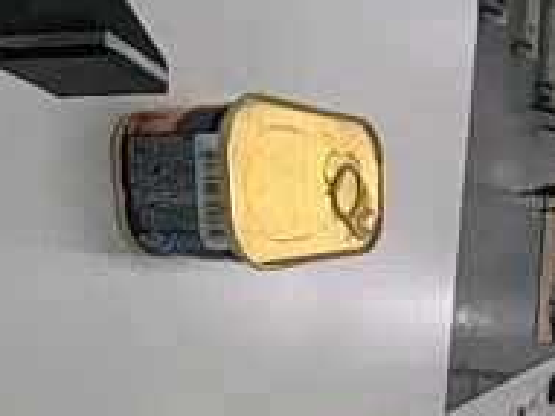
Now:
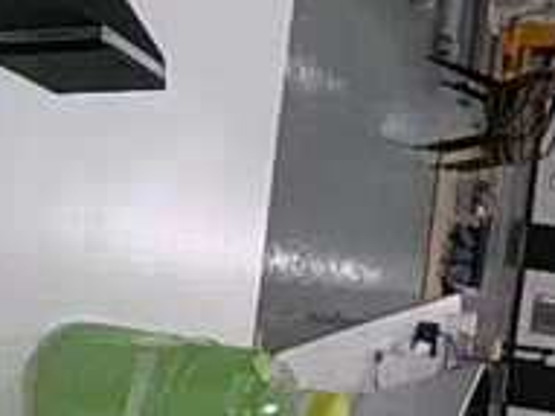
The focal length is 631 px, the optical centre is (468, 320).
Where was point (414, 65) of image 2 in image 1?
[518, 113]
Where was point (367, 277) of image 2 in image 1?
[480, 324]
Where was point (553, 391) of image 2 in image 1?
out of view
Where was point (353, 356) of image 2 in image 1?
[496, 415]
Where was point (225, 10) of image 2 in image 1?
[423, 102]
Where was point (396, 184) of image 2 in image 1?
[505, 231]
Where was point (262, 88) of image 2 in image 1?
[450, 171]
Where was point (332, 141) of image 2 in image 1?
hidden
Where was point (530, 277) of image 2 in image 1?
out of view
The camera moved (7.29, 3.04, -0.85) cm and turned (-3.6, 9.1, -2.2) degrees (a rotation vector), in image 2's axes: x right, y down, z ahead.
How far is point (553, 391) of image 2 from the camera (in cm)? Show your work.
Same point in image 1: out of view, so can't triangulate
Depth ≈ 882.4 cm
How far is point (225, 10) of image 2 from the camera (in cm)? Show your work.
Same point in image 1: (423, 102)
Lens distortion: small
With the camera's turn undone = (423, 102) rotated by (3.6, -9.1, 2.2) degrees = (328, 47)
Disparity in x = 328 - 225 = 103 px
Pixels from centre = 328 - 468 = -140 px
Depth = (focal length · move right - pixels from centre · move ahead) / disparity = (631 · 7.29 - (-140) · (-0.85)) / 103 = (4599.99 - 119) / 103 = 4480.99 / 103 = 43.5 cm
